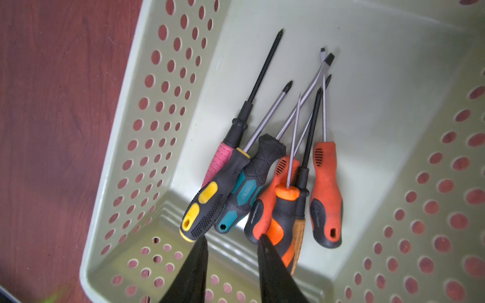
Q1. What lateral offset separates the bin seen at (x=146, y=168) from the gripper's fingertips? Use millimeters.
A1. 79mm left, more or less.

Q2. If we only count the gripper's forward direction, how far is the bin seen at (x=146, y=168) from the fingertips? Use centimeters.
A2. It's 6.4cm.

